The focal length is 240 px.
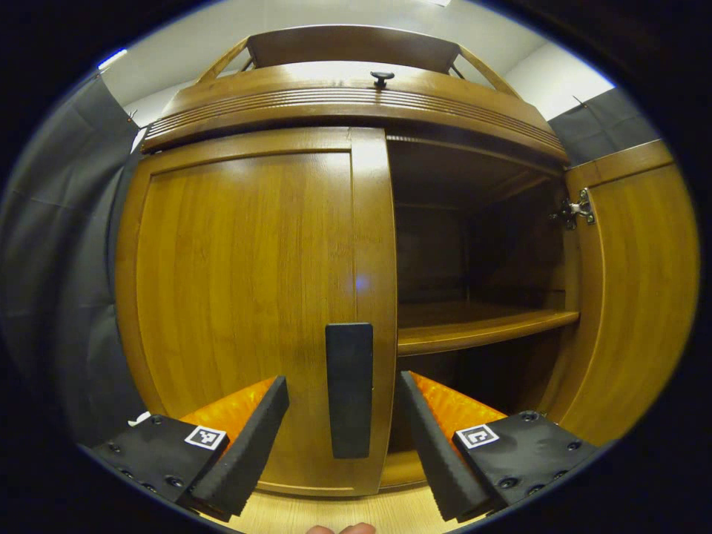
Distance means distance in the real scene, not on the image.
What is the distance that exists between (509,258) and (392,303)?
33.7 cm

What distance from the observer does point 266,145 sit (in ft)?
0.604

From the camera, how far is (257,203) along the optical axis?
0.181 metres

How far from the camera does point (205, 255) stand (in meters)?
0.174

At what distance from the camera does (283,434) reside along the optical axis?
16.6 cm

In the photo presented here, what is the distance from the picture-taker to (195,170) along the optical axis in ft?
0.578

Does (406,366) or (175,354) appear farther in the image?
(406,366)

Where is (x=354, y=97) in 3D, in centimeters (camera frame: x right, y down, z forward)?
(0.3, -20.3, 19.0)

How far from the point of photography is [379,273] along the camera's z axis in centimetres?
17.9

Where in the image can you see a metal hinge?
(575,211)

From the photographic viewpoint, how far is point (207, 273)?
0.174m

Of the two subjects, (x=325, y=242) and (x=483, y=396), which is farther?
(x=483, y=396)

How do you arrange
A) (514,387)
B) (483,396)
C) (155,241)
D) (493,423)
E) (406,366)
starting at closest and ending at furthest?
(493,423) → (155,241) → (514,387) → (483,396) → (406,366)

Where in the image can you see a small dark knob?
(382, 76)

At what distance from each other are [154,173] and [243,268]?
6.87 inches

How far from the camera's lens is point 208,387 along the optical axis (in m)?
0.167

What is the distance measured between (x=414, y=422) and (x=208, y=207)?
239 millimetres

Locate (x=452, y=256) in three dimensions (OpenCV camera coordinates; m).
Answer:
(0.229, -0.028, 0.533)

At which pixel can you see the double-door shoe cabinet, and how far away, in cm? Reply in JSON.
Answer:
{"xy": [340, 96], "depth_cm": 18.8}

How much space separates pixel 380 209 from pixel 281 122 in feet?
0.470
